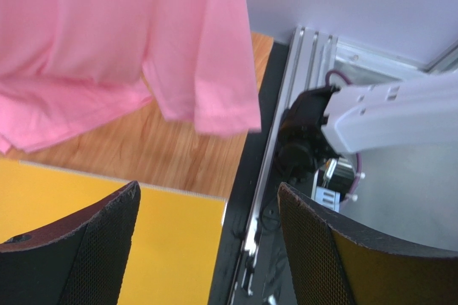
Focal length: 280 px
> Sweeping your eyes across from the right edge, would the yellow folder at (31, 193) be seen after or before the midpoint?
after
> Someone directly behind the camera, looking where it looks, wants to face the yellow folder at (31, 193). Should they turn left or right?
left
